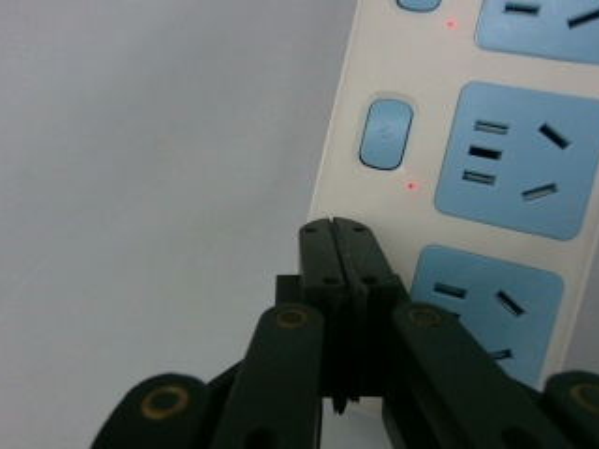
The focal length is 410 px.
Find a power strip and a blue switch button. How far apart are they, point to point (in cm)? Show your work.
Power strip: at (485, 100), depth ≈ 10.1 cm
Blue switch button: at (388, 120), depth ≈ 10.7 cm
Offset across the image ≈ 2.4 cm
Depth offset = 10.7 - 10.1 = 0.6 cm
Distance = sqrt(offset across the image^2 + depth offset^2) = sqrt(2.4^2 + 0.6^2) = 2.5 cm
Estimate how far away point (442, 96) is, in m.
0.104
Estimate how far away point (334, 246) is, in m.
0.088
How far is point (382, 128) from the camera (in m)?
0.108
